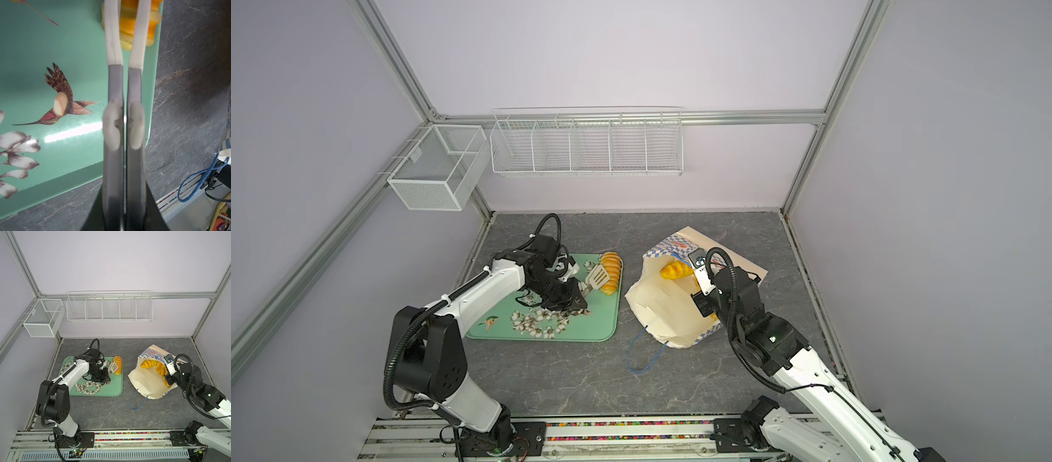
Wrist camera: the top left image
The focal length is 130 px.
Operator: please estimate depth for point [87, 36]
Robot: About 130 mm.
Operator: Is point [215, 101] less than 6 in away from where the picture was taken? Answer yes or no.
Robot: no
